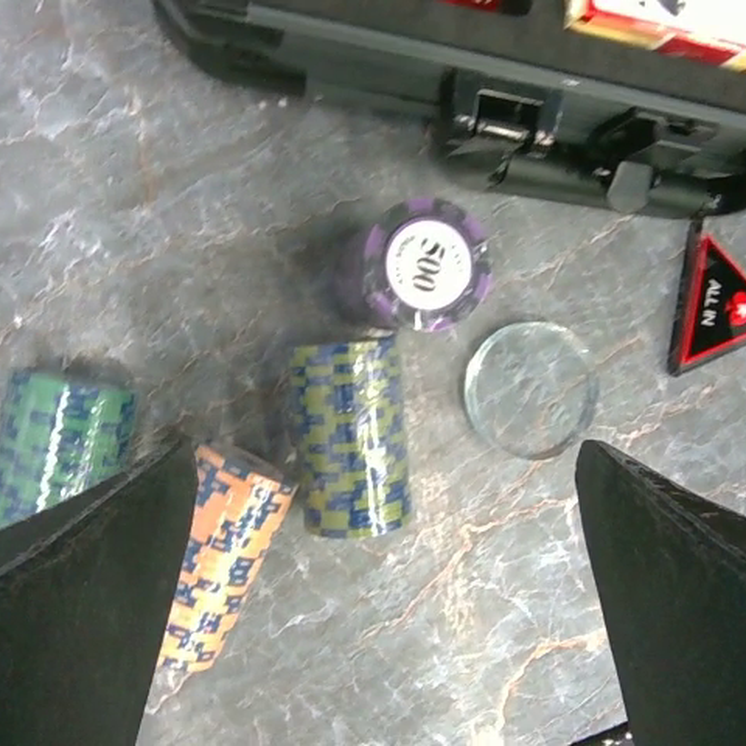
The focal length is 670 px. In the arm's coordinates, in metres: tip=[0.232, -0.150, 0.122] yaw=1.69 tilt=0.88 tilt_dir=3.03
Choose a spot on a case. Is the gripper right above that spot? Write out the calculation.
Case: at (583, 120)
Where the gripper would land: (326, 423)
Gap right in the image ~ 0.086 m
Gap up in the image ~ 0.102 m
Image right, in the arm's axes = (cos(yaw), sin(yaw)) = (cos(1.69), sin(1.69)) = (-0.119, 0.993)
Image up, in the arm's axes = (-sin(yaw), cos(yaw)) = (-0.993, -0.119)
Move = gap right * image right + gap up * image up = 0.086 * (-0.119, 0.993) + 0.102 * (-0.993, -0.119) = (-0.112, 0.073) m
Target = tip + move = (0.232, -0.150) + (-0.112, 0.073) = (0.120, -0.077) m
Distance to move = sqrt((-0.112)**2 + 0.073**2) = 0.134 m
Lined up (within 0.02 m)? 0.134 >= 0.02, so no
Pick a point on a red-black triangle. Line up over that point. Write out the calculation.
Red-black triangle: at (729, 314)
Where the gripper would land: (326, 423)
Gap right in the image ~ 0.187 m
Gap up in the image ~ 0.040 m
Image right, in the arm's axes = (cos(yaw), sin(yaw)) = (cos(1.69), sin(1.69)) = (-0.119, 0.993)
Image up, in the arm's axes = (-sin(yaw), cos(yaw)) = (-0.993, -0.119)
Move = gap right * image right + gap up * image up = 0.187 * (-0.119, 0.993) + 0.040 * (-0.993, -0.119) = (-0.062, 0.181) m
Target = tip + move = (0.232, -0.150) + (-0.062, 0.181) = (0.170, 0.031) m
Distance to move = sqrt((-0.062)**2 + 0.181**2) = 0.191 m
Already lined up (within 0.02 m)? 0.191 >= 0.02, so no
